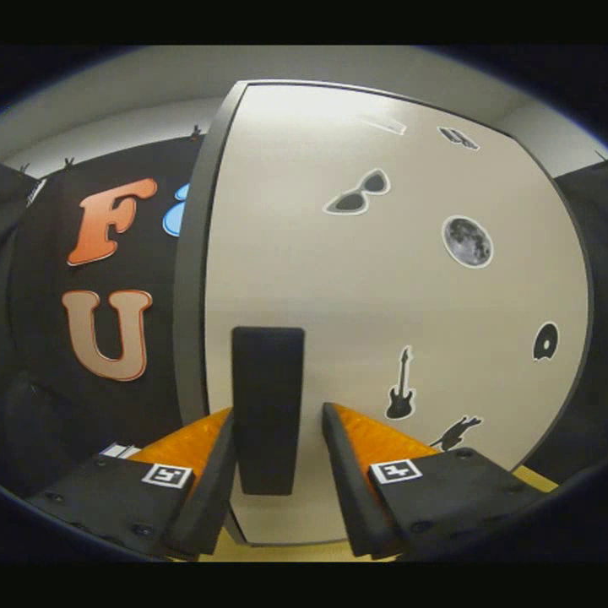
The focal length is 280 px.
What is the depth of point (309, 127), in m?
0.132
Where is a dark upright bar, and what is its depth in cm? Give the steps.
Pixel: (268, 409)
Edges: (232, 411), (301, 411)
Span in pixels = 301 − 232 = 69 px
Physical span ≈ 2.9 cm
Distance from the camera = focal length × physical span ÷ span in pixels = 280 × 2.9 ÷ 69 = 11.8 cm
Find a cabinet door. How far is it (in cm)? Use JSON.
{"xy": [393, 287], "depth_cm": 13.5}
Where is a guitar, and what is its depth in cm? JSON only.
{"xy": [399, 385], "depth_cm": 14.2}
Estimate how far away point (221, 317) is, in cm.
13.2
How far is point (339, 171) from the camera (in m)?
0.132
